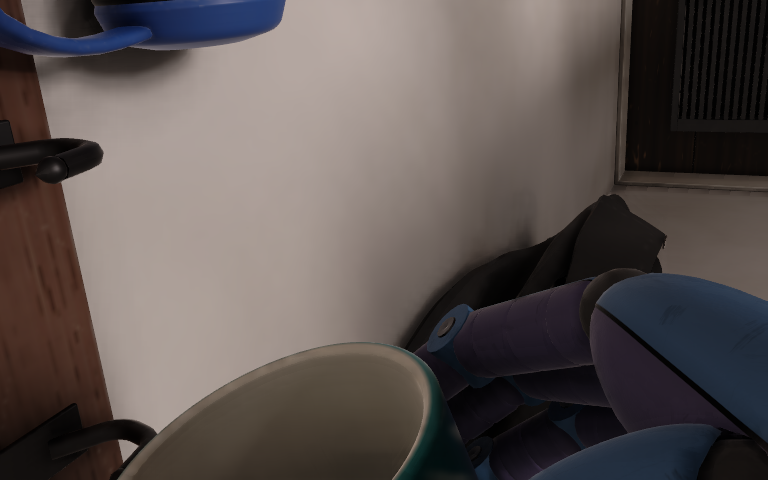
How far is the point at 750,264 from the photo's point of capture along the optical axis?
4.101ft

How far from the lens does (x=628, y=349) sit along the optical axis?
0.109m

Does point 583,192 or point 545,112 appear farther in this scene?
point 583,192

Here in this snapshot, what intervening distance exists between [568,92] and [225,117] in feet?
2.992

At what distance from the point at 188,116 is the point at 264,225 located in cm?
8.9

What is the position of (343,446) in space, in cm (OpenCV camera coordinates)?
(-1.1, 5.6, 19.2)

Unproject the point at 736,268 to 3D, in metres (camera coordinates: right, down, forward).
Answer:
(0.611, 0.049, 1.238)

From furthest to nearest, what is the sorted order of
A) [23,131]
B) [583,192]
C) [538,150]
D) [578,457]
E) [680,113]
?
[680,113], [583,192], [538,150], [23,131], [578,457]

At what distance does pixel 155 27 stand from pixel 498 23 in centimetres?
60.3

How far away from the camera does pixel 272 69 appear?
0.414 m

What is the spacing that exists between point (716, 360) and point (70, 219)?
0.871ft

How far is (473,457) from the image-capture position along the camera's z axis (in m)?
0.206

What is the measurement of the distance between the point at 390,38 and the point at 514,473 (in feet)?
1.376

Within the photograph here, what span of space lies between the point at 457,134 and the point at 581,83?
0.661 meters

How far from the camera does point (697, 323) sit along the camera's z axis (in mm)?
101

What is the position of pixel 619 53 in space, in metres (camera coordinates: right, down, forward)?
(0.553, -0.438, 1.675)

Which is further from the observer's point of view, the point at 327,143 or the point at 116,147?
the point at 327,143

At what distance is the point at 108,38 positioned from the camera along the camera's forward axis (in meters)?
0.246

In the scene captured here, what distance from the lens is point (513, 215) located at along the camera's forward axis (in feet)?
3.050

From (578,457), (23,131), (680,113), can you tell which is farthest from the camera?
(680,113)

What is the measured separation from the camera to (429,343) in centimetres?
18.6

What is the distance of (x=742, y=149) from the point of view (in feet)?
5.671

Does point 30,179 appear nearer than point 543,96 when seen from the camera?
Yes
